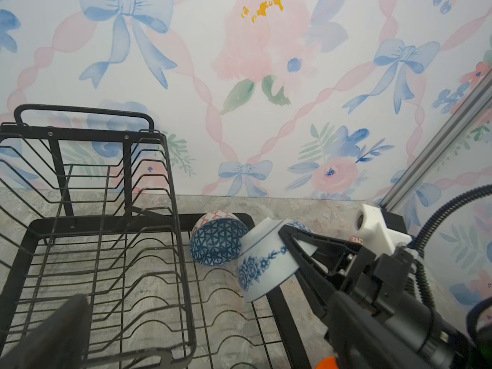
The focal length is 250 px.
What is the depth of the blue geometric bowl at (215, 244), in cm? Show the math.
True span: about 11.5 cm
Edges: (205, 265), (228, 211)
Span in pixels = sqrt((228 - 205)^2 + (265 - 211)^2) = 59 px
Distance from the camera = focal length * true span / span in pixels = 250 * 11.5 / 59 = 48.7 cm
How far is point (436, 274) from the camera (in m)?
0.66
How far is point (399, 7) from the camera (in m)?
0.46
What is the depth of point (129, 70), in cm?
45.3
